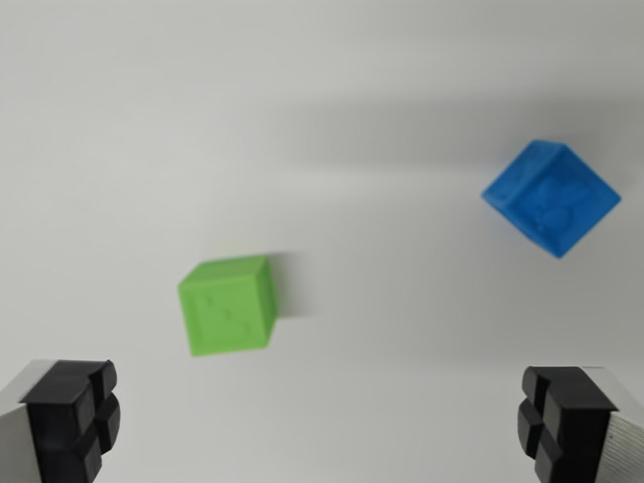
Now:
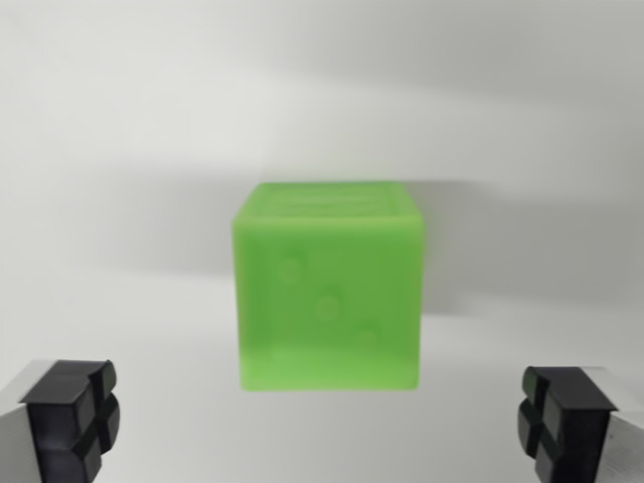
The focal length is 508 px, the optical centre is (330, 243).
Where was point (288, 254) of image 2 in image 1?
[201, 297]
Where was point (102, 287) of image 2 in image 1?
[127, 324]
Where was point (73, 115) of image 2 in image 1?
[107, 243]
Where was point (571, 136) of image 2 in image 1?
[342, 225]
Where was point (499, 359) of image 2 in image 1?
[334, 339]
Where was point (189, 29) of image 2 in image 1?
[156, 199]
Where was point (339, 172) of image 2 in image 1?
[235, 254]
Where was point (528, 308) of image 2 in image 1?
[342, 310]
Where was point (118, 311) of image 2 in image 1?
[137, 335]
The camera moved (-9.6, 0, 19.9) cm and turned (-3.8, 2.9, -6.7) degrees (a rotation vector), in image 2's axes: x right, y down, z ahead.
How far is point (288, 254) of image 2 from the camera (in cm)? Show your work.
In image 1: (201, 297)
Lens distortion: small
Without the rotation = (201, 297) rotated by (3.8, -2.9, 6.7) degrees = (170, 247)
Parallax in x = 170 − 288 = -118 px
Pixels from centre = 170 − 330 = -160 px
Depth = (focal length × move right − pixels from centre × move ahead) ÷ parallax = (508 × (-9.6) − (-160) × 19.9) ÷ (-118) = (-4876.8 − (-3184)) ÷ (-118) = -1692.8 ÷ (-118) = 14.3 cm
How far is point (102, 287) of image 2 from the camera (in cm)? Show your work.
In image 1: (127, 324)
Lens distortion: small
Without the rotation = (127, 324) rotated by (3.8, -2.9, 6.7) degrees = (92, 265)
Parallax in y = 265 − 287 = -22 px
Pixels from centre = 265 − 243 = 22 px
Depth = (focal length × move down − pixels from centre × move ahead) ÷ parallax = (508 × 0 − 22 × 19.9) ÷ (-22) = (0 − 437.8) ÷ (-22) = -437.8 ÷ (-22) = 19.9 cm
